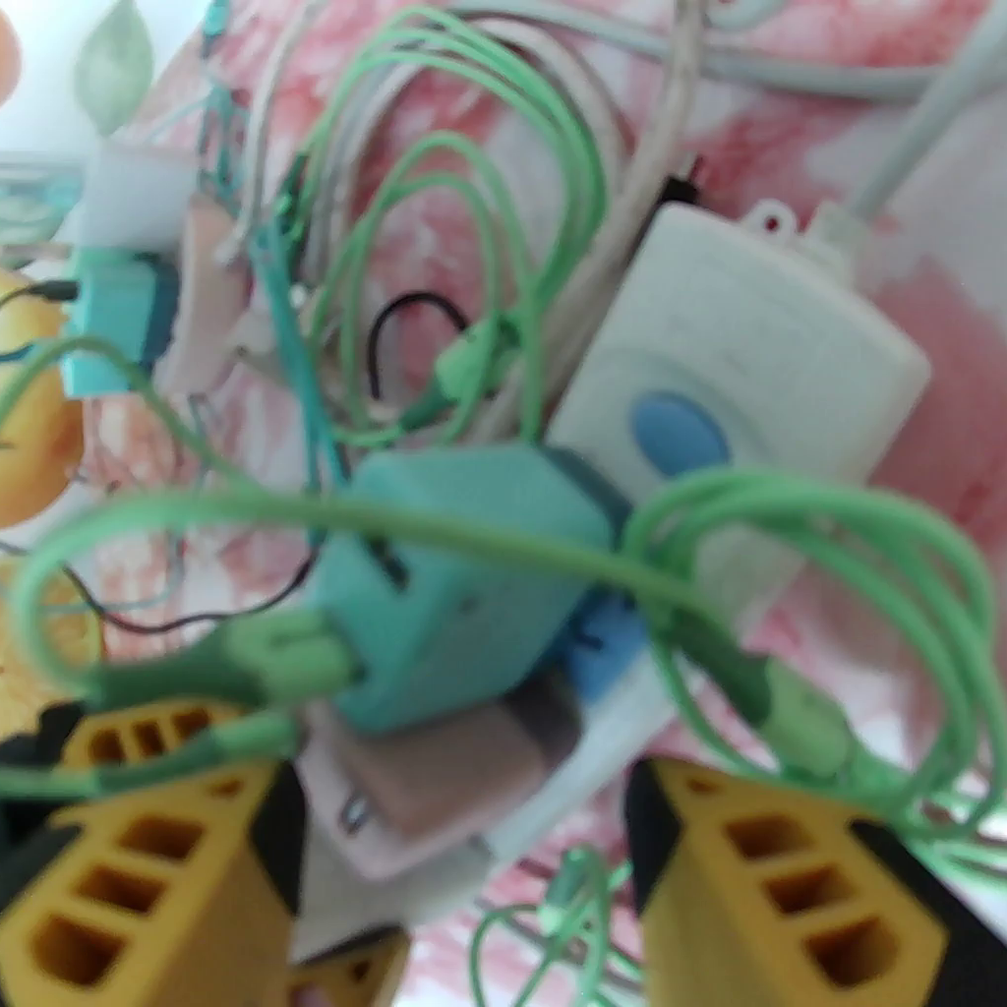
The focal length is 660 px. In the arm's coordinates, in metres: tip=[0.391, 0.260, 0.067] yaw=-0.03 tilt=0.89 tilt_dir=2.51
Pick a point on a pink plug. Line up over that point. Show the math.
Pink plug: pixel (455, 778)
Spot straight below the gripper: (620, 728)
Gap right in the image ≈ -0.013 m
Gap up in the image ≈ -0.003 m
Image right, in the arm's axes = (cos(yaw), sin(yaw)) = (cos(-0.03), sin(-0.03)) = (1.000, -0.030)
Image up, in the arm's axes = (-sin(yaw), cos(yaw)) = (0.030, 1.000)
Move = gap right × image right + gap up × image up = -0.013 × (1.000, -0.030) + (-0.003) × (0.030, 1.000) = (-0.013, -0.003) m
Goal = tip + move = (0.391, 0.260) + (-0.013, -0.003) = (0.378, 0.257) m
Distance to move = √((-0.013)² + (-0.003)²) = 0.013 m
Lined up already (within 0.02 m)? 0.013 < 0.02, so yes
